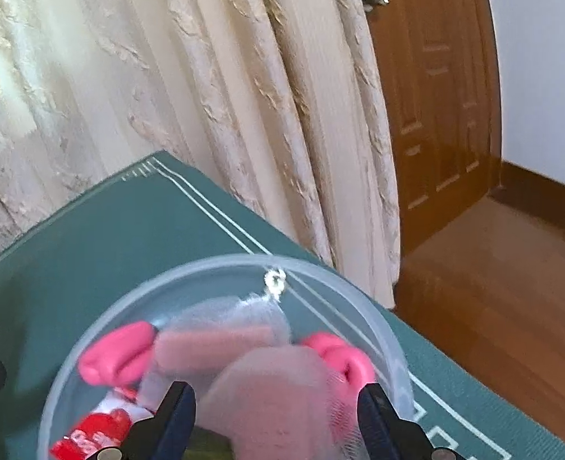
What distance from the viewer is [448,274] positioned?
1168mm

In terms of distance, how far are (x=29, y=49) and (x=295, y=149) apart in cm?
55.6

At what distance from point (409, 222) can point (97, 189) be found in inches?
41.37

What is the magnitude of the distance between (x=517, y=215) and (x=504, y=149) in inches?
14.00

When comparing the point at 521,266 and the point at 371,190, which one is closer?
the point at 371,190

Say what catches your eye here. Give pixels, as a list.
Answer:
- pink mesh-wrapped sponge (272, 440)
- clear plastic bowl (391, 360)

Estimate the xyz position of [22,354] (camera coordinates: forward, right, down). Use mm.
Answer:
(272, -277, 116)

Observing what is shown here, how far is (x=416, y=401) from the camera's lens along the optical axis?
16.4 centimetres

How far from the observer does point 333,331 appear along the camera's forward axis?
0.666 ft

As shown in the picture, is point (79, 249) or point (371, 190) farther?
point (371, 190)

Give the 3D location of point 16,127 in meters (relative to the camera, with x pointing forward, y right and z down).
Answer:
(0.494, -0.492, -0.224)

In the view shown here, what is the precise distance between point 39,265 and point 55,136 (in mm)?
259

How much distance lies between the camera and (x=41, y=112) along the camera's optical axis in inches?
19.11

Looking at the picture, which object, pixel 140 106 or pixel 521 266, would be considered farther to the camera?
pixel 521 266

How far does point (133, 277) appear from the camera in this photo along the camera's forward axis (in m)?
0.326

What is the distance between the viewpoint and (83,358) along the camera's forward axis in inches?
7.69

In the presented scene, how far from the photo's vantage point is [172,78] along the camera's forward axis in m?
0.604

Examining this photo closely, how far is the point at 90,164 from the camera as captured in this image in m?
0.601
